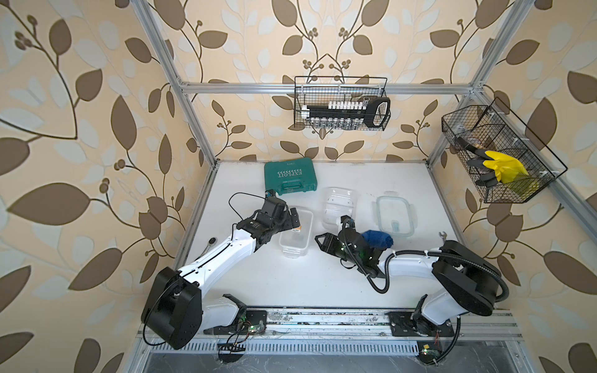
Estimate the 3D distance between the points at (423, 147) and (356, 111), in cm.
54.7
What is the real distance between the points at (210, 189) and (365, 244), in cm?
81.0
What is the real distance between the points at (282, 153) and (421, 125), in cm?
70.1
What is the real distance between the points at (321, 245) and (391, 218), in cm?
38.6
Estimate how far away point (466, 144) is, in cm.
74.5
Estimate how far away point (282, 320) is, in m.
0.76
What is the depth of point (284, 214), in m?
0.76
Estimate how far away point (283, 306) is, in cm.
79.7
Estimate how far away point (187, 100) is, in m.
0.98
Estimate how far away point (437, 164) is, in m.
1.22
